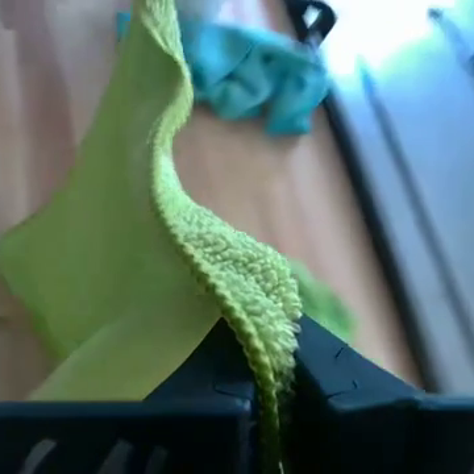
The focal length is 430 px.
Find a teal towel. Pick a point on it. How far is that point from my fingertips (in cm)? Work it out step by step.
Where the fingertips would meet: at (262, 311), depth: about 10.9 cm
Teal towel: at (257, 73), depth: about 48.6 cm
Ahead = object depth - fingertip depth = 48.6 - 10.9 = 37.7 cm
Right of the fingertips: about 3.0 cm
Down from the fingertips: about -20.8 cm
Straight-line distance = sqrt(ahead^2 + right^2 + down^2) = sqrt(37.7^2 + 3.0^2 + (-20.8)^2) = 43.2 cm
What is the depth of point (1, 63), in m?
0.400
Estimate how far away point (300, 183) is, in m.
0.506
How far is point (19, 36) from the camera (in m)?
0.421
